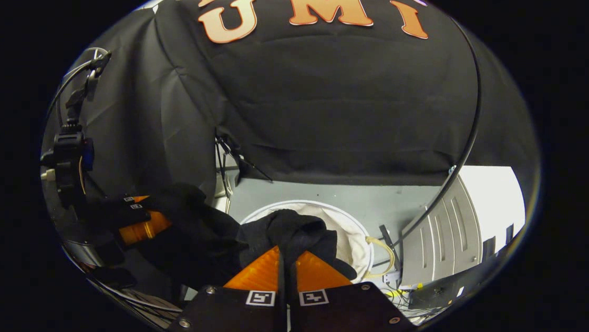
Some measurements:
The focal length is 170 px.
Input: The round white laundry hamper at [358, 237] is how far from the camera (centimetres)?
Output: 43.0
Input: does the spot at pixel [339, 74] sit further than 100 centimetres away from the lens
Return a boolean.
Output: False
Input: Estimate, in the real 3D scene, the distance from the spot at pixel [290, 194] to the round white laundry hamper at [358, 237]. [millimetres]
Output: 634
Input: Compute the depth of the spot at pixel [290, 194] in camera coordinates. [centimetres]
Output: 102.6
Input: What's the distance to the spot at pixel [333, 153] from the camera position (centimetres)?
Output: 93.1
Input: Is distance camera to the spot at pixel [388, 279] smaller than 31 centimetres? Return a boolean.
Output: False
